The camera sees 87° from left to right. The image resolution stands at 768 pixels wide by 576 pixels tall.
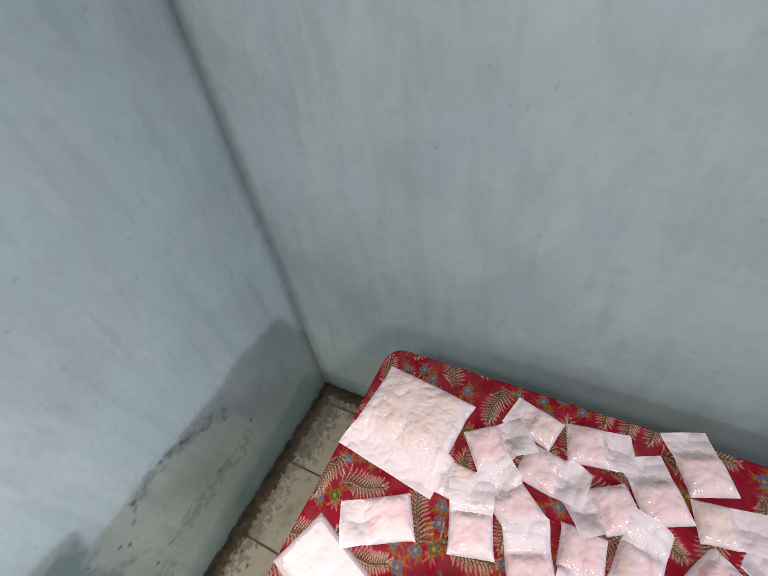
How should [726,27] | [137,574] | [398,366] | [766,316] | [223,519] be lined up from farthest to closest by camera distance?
[223,519] > [137,574] > [398,366] > [766,316] > [726,27]

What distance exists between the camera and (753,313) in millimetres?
786

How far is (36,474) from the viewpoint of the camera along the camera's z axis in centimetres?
85.4

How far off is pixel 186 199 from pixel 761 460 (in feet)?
5.345

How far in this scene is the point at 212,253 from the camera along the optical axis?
1.141 metres

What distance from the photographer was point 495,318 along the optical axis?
1.121 metres

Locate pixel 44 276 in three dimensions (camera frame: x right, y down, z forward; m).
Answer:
(-0.655, -0.022, 0.779)

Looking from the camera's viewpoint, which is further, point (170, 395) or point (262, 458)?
point (262, 458)

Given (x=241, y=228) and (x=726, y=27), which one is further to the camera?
(x=241, y=228)

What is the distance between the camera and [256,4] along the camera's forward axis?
793mm

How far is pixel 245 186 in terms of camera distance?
3.913 feet

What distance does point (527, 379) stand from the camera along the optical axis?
4.102ft

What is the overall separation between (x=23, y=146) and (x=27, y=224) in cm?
13.6

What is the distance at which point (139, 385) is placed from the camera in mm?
1029

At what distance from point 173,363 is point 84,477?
1.030ft

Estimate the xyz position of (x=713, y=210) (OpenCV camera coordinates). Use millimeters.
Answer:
(564, -133, 691)

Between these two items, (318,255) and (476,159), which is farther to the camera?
(318,255)

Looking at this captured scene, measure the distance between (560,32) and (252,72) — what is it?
2.112 feet

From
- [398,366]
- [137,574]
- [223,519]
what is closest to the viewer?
[398,366]

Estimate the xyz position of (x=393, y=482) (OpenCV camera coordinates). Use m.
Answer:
(0.020, 0.418, 0.867)

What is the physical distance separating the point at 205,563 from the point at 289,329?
88.3cm

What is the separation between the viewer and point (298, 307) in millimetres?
1574

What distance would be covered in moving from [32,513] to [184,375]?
16.31 inches
